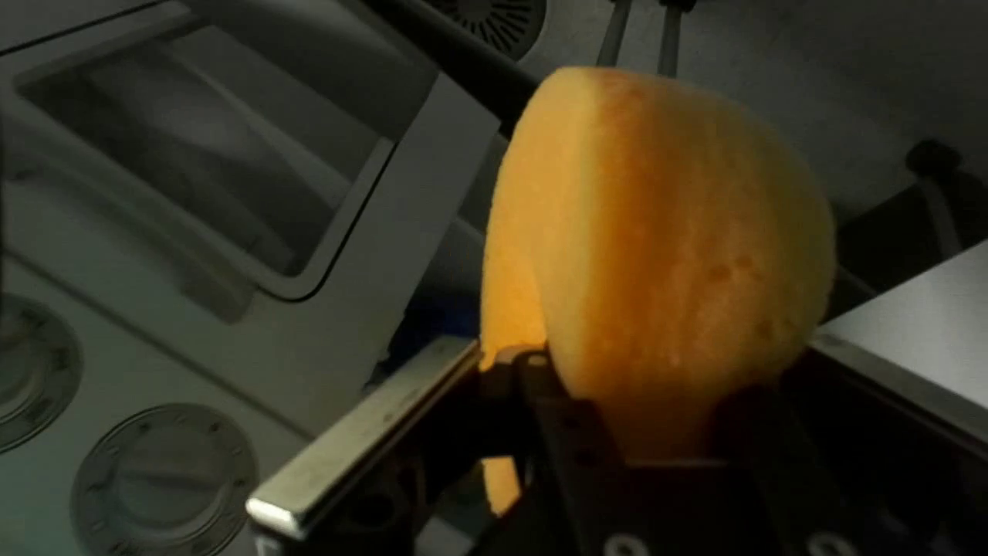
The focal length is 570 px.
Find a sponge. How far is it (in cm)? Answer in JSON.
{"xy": [660, 263], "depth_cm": 9.6}
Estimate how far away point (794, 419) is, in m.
0.099
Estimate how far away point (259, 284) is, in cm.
26.0
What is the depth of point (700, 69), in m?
0.887
